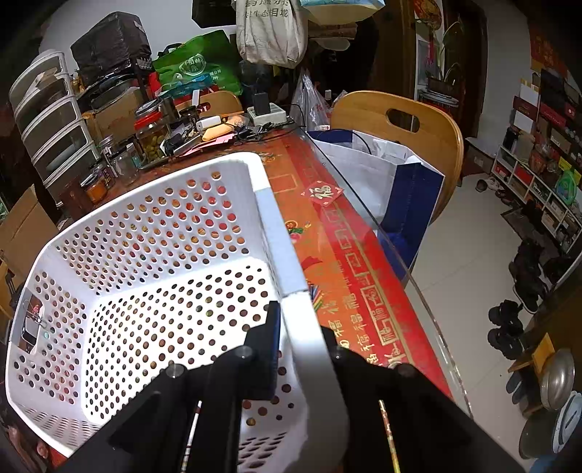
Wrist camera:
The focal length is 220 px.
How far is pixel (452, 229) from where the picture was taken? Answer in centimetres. 126.4
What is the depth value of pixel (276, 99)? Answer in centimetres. 93.2
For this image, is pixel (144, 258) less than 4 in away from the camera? no
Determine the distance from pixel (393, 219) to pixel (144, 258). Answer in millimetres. 496
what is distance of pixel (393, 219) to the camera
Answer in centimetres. 48.1
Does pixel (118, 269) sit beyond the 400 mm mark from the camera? no
